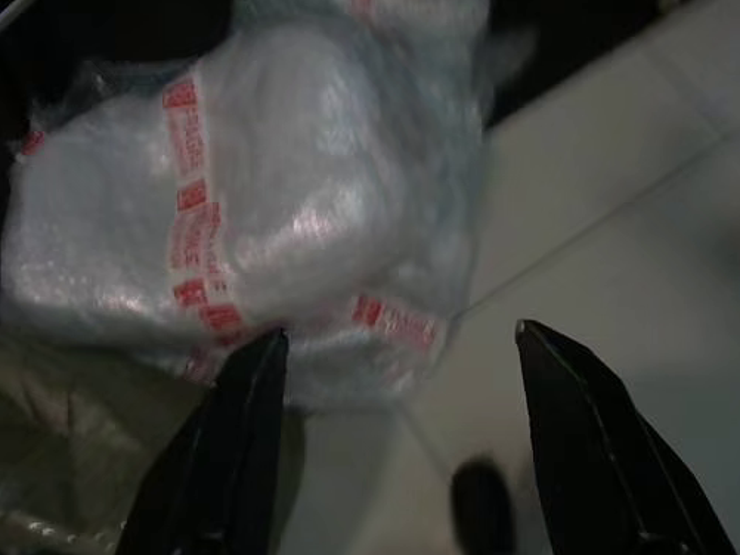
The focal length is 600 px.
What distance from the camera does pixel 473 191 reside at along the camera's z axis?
81.8 cm

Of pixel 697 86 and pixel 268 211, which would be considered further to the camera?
pixel 697 86

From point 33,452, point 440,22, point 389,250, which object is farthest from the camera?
point 440,22

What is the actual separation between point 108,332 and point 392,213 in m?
0.301

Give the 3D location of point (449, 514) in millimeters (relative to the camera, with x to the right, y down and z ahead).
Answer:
(94, 281, 725)

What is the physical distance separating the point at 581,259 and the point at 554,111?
0.686ft

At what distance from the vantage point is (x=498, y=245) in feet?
2.612

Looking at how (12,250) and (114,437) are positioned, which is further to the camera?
(12,250)

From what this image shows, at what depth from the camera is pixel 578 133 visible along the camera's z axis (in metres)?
0.831

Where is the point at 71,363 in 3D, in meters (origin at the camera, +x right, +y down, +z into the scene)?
(-0.248, 0.072, 0.501)

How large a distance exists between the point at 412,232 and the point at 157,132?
298 millimetres

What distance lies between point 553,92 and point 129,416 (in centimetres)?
68.3

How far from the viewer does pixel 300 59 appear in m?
0.552

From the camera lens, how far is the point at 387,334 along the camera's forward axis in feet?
2.325

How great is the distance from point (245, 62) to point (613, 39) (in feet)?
1.776

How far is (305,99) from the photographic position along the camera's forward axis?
1.788ft

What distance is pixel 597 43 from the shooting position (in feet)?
2.791

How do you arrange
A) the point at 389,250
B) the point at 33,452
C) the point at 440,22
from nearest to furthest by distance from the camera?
1. the point at 33,452
2. the point at 389,250
3. the point at 440,22

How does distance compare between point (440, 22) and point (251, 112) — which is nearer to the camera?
point (251, 112)

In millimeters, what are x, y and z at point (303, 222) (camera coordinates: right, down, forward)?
(-58, -48, 536)

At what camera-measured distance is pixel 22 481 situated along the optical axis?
1.304 feet

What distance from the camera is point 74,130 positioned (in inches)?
25.25

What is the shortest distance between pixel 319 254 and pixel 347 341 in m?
0.187
